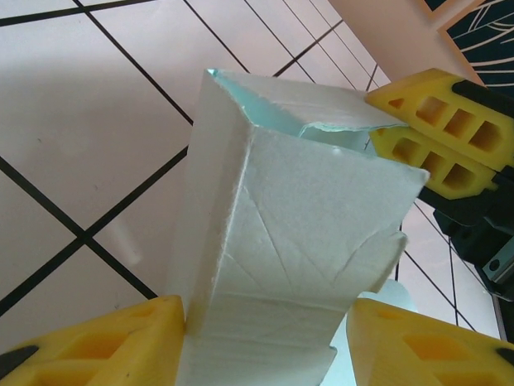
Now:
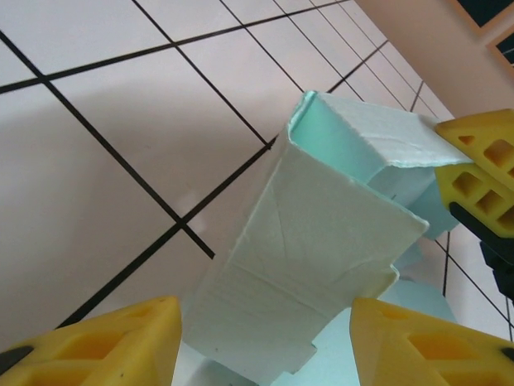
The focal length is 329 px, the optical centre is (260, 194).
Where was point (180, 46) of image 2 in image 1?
[91, 12]
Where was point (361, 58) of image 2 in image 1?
[314, 37]
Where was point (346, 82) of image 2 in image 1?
[297, 63]
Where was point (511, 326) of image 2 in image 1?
[457, 313]
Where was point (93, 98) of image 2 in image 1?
out of view
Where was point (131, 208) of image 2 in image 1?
[9, 223]
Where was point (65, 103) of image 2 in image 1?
out of view
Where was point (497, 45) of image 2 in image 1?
[448, 30]
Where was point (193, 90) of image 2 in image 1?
[108, 68]
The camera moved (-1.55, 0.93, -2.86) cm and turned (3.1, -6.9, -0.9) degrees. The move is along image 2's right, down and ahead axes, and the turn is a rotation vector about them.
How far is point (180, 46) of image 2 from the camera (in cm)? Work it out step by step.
Same point in image 1: (91, 12)
Lens distortion: small
With the camera's turn undone = (91, 12) rotated by (-3.1, 6.9, 0.9) degrees = (145, 41)
Parallax in x = 145 - 180 = -35 px
Pixels from centre = 145 - 260 = -115 px
Depth = (focal length * move right - pixels from centre * move ahead) / parallax = (329 * (-1.55) - (-115) * (-2.86)) / (-35) = (-509.95 - 328.9) / (-35) = -838.85 / (-35) = 24.0 cm
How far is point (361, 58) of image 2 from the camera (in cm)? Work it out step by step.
Same point in image 1: (314, 37)
Lens distortion: small
With the camera's turn undone = (314, 37) rotated by (-3.1, 6.9, 0.9) degrees = (356, 56)
Parallax in x = 356 - 361 = -5 px, too small to triangulate
Depth by eye: about 46.1 cm
